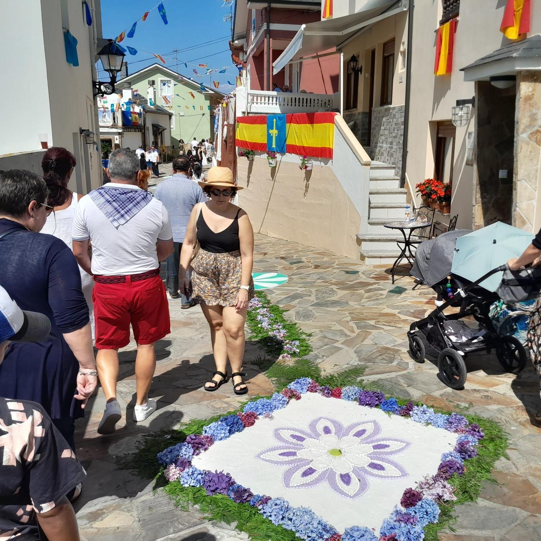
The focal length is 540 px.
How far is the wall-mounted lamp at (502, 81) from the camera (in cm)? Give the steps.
Edge pixels: (490, 83), (516, 81)
Actual span ≈ 35.5 cm
Apparent span = √((516 − 490)² + (83 − 81)²) = 26 px
Distance = focal length × actual span / apparent span = 540 × 35.5 / 26 = 737.3 cm
